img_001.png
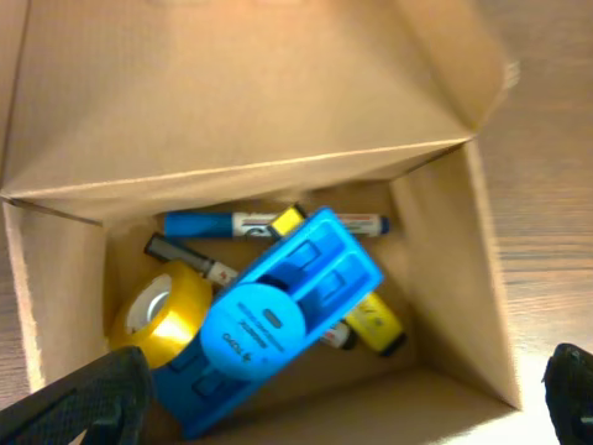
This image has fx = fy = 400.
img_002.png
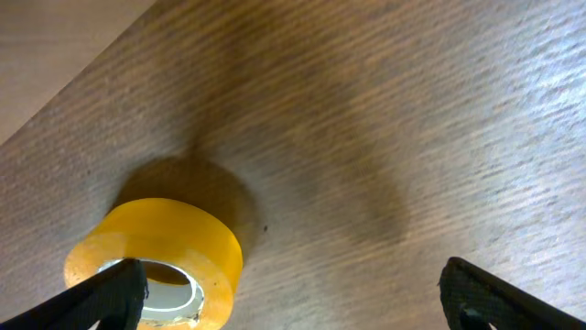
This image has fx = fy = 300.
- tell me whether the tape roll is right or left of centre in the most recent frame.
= left
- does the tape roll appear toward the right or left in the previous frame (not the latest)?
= left
